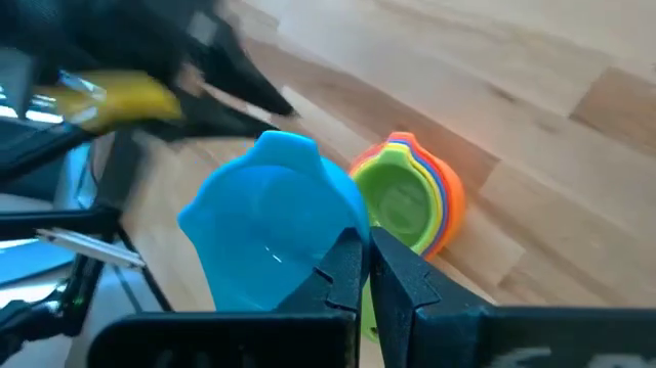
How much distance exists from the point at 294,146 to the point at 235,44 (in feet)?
0.49

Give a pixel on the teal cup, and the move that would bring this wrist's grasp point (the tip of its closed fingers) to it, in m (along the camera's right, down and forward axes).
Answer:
[274, 219], offset (-0.032, -0.006, 0.009)

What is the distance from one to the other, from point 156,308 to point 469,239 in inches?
18.69

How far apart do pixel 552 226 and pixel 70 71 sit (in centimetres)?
30.9

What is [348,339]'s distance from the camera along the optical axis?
0.04 metres

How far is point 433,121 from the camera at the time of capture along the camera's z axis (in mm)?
272

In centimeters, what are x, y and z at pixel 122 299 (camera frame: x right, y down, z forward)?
(-36.4, 19.8, 56.4)

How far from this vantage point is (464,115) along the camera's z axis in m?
0.26

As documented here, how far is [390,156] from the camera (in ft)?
0.71

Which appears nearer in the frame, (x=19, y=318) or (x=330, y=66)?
(x=330, y=66)

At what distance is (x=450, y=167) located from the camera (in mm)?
263

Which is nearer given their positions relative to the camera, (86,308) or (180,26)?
(180,26)

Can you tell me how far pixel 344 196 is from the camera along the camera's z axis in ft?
0.34

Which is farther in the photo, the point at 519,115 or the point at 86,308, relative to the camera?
the point at 86,308

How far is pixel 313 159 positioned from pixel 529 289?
0.690 ft

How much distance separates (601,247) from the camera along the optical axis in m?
0.21

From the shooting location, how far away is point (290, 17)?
363mm

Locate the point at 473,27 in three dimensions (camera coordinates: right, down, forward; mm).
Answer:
(108, -122, 256)
